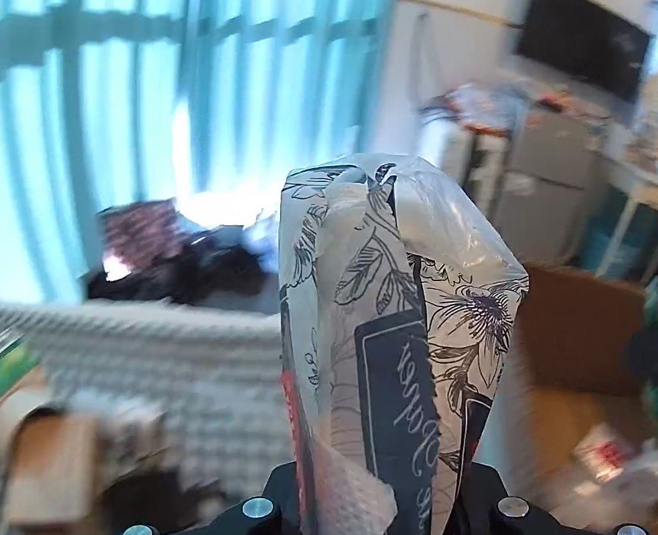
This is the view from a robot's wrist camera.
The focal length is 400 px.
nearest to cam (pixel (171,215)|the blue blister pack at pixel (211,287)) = Not in this picture.
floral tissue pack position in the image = (398,406)
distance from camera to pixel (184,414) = 33.9 cm.
